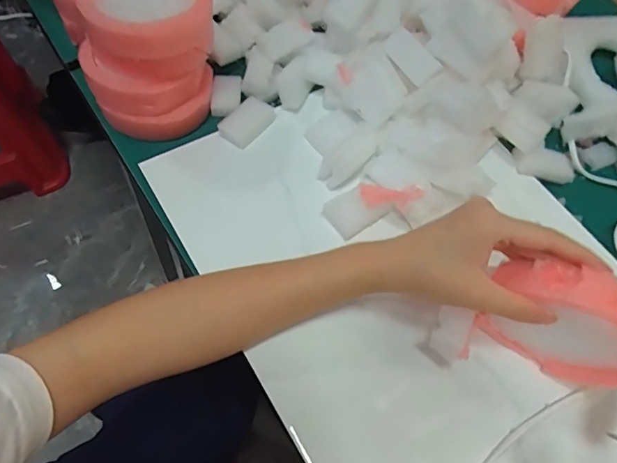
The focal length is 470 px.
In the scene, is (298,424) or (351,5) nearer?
(298,424)

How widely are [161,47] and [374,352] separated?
10.46 inches

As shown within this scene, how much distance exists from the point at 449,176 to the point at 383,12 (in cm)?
16.2

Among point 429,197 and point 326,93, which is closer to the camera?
point 429,197

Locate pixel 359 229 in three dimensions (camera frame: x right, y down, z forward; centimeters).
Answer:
(4.1, -0.2, 38.2)

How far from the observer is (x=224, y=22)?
457 mm

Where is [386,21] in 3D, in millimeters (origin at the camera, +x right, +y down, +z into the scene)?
(70, -188, 427)

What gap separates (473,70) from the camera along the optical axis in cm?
39.8

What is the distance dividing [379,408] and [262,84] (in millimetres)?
292

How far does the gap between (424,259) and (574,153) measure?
0.253 meters

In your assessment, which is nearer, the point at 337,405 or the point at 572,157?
the point at 337,405

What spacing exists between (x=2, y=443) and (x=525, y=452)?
0.311 metres

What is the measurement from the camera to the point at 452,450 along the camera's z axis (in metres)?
0.315

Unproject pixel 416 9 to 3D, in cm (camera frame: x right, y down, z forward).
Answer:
(9.8, -20.2, 43.4)

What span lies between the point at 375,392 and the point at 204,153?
23.9cm

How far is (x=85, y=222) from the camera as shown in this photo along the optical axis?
1.201m

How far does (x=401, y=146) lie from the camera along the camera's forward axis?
1.294 feet

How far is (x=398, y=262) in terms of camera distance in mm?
292

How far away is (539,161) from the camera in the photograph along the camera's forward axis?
42.8 centimetres

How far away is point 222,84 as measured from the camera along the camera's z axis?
1.437 feet

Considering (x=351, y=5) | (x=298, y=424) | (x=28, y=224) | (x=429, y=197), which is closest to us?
(x=298, y=424)

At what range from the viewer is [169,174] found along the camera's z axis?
1.333 feet

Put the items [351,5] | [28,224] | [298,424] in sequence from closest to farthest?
[298,424] → [351,5] → [28,224]
